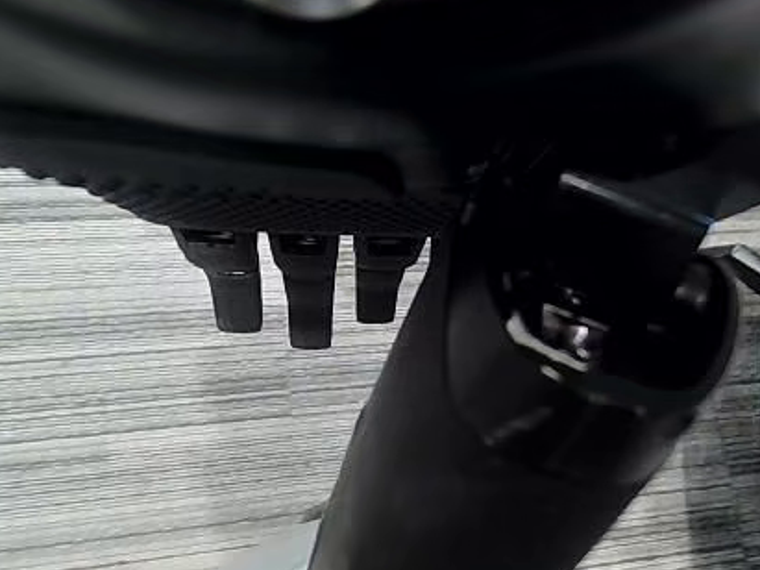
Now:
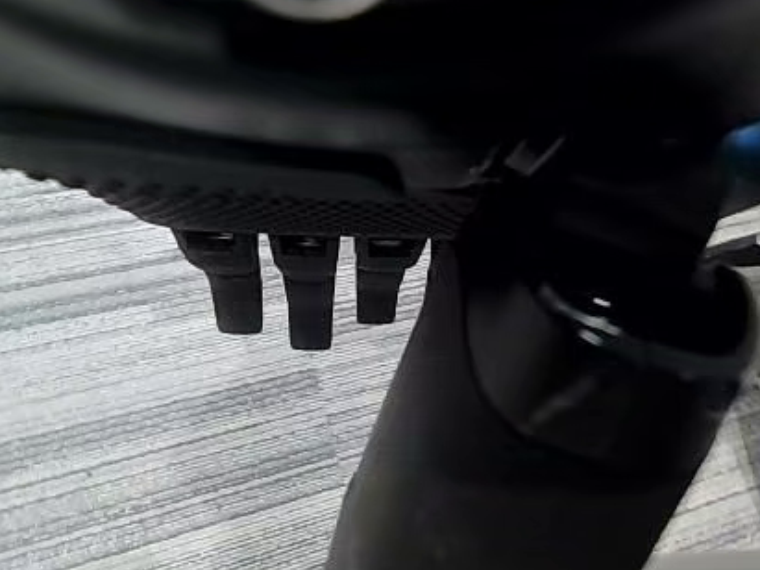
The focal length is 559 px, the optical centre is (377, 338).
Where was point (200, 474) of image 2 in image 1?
[176, 395]
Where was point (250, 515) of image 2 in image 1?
[214, 438]
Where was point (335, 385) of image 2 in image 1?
hidden
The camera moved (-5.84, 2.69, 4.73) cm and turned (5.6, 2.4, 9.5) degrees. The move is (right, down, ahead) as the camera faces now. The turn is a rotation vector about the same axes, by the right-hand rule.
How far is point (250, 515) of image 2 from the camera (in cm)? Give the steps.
Same point in image 1: (214, 438)
Lens distortion: small
Without the rotation = (214, 438) rotated by (-5.6, -2.4, -9.5) degrees = (208, 526)
Shift in x = 208 - 250 = -42 px
Pixels from centre = 208 - 377 = -169 px
Depth = (focal length · move right - pixels from centre · move ahead) / shift = (559 · (-5.84) - (-169) · 4.73) / (-42) = (-3264.56 - (-799.37)) / (-42) = -2465.19 / (-42) = 58.7 cm
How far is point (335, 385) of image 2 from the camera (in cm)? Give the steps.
Same point in image 1: hidden, so can't triangulate
Depth by eye ≈ 63.6 cm
